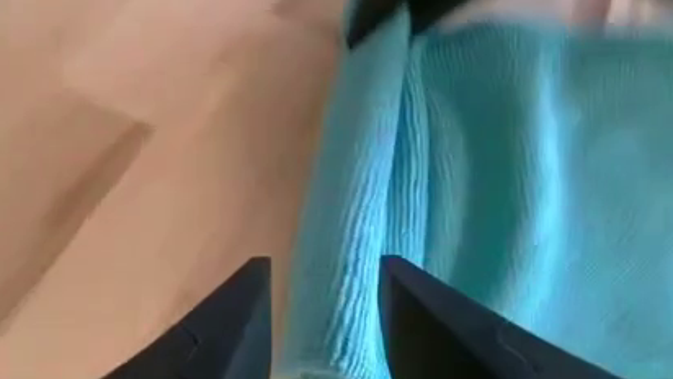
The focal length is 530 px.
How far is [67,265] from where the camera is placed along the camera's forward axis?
0.146 metres

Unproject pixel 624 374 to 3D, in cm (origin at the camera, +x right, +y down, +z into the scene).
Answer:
(8.0, 5.2, 15.6)

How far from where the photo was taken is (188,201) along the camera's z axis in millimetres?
161

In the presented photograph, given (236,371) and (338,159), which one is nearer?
(236,371)

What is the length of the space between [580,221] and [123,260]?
0.143 m

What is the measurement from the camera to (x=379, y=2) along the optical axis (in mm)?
183

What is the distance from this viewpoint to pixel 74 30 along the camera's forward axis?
185 millimetres

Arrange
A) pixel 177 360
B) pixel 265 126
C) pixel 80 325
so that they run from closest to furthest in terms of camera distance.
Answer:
pixel 177 360, pixel 80 325, pixel 265 126

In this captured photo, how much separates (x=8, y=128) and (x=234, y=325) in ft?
0.453

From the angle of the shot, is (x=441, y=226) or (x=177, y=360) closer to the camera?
(x=177, y=360)

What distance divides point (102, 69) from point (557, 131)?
0.160 meters

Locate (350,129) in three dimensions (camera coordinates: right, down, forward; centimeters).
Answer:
(0.4, -1.8, 16.4)

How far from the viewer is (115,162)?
0.536 ft

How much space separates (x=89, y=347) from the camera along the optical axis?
0.137m

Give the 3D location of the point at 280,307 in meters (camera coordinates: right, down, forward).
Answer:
(-0.016, 0.034, 0.150)

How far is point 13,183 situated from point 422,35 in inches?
5.83

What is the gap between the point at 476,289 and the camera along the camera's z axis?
0.158 metres

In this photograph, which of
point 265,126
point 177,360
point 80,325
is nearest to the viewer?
point 177,360

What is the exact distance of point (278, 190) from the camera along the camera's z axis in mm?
167

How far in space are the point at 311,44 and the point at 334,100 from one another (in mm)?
33

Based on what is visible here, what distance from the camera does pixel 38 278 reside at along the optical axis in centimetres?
14.3

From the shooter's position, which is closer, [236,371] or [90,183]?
[236,371]

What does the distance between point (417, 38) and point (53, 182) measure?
0.134 metres
